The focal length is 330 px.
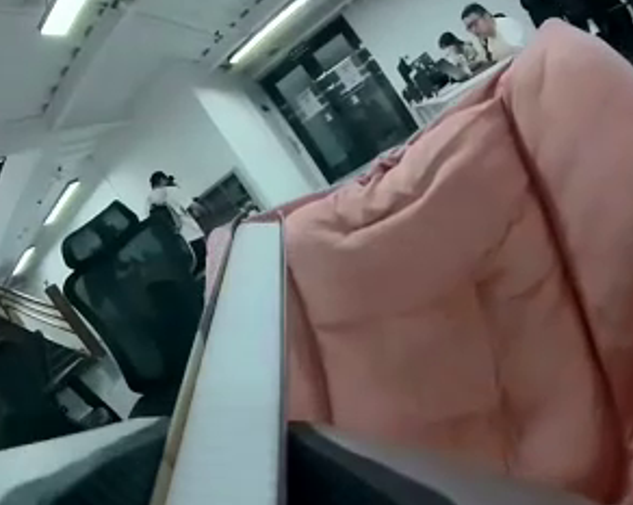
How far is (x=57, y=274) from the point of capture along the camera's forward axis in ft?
13.162

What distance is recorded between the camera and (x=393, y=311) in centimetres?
44.5

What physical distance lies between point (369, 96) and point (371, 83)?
202 millimetres

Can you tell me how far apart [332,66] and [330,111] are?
0.716 m

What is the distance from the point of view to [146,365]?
3.644 feet

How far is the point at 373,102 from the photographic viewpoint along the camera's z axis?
4938 mm

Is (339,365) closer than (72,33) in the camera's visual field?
Yes

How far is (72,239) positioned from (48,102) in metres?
2.477

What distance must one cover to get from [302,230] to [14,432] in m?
1.164

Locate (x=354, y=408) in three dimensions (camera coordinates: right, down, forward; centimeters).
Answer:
(5.9, 21.6, 43.8)

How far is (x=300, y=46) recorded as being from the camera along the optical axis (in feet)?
15.559

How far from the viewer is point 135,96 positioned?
131.82 inches

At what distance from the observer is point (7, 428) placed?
2.247ft

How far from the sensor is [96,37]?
2.024m

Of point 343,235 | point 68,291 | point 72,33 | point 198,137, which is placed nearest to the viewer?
point 343,235

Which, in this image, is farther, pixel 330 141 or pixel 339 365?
pixel 330 141

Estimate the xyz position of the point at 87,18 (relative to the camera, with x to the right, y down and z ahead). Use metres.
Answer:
(-1.707, -1.939, 1.861)
